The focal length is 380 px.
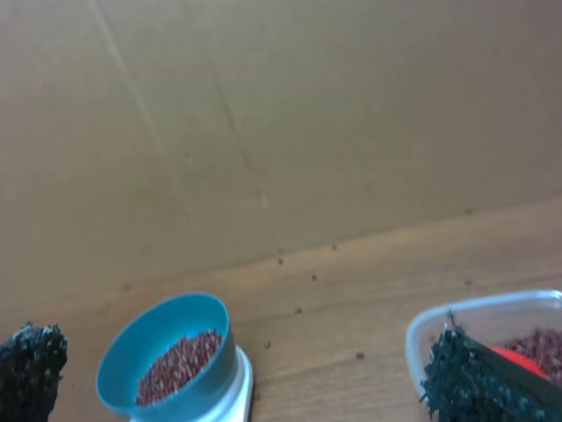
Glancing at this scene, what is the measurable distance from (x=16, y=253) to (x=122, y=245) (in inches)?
10.47

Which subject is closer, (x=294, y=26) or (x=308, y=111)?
(x=294, y=26)

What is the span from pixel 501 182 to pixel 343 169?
0.24 m

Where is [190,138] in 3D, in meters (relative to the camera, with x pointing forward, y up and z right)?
(0.626, 0.120, -0.152)

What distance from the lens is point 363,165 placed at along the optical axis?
617 millimetres

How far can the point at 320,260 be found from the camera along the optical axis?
65.5 cm

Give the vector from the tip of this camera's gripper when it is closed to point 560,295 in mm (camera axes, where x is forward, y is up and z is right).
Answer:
(265, -42, 257)

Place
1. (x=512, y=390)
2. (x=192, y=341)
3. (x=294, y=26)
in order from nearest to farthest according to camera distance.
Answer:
(x=512, y=390), (x=192, y=341), (x=294, y=26)

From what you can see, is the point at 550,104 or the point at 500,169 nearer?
the point at 550,104

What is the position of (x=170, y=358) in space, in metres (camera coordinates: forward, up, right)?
(0.481, -0.190, -0.143)

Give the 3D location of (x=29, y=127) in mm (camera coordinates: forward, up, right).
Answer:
(645, 151, -452)

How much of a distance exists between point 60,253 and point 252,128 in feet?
1.67

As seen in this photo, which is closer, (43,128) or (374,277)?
(374,277)

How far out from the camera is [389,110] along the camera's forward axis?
0.57 meters

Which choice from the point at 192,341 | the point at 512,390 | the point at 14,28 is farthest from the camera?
the point at 14,28

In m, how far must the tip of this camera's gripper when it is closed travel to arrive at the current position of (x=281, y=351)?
0.44

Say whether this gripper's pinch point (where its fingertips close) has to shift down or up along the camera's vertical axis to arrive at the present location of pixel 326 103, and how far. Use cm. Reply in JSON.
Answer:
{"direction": "up", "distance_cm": 19.5}

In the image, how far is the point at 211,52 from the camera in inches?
21.96

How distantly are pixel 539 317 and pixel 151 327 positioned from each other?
1.433ft

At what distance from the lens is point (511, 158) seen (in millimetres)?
588

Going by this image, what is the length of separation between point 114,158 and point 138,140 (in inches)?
2.54

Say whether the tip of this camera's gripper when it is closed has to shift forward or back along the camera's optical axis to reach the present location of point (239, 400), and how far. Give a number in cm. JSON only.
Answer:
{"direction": "forward", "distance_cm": 33.5}

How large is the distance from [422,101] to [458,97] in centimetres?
4.8

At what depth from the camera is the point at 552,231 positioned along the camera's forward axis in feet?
1.77

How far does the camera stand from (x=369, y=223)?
0.66m

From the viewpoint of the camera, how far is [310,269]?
642 mm

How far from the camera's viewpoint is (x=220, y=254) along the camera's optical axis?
2.394 ft
